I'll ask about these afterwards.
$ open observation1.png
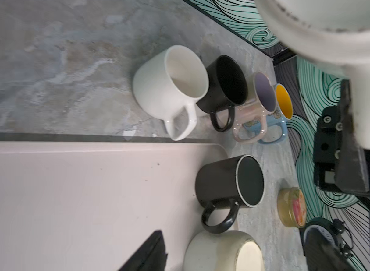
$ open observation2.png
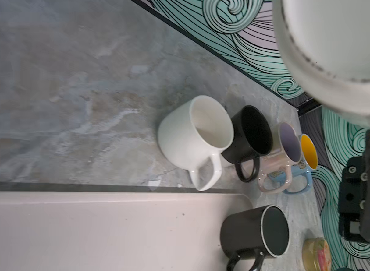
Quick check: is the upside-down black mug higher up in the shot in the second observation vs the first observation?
no
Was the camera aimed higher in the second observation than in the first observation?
yes
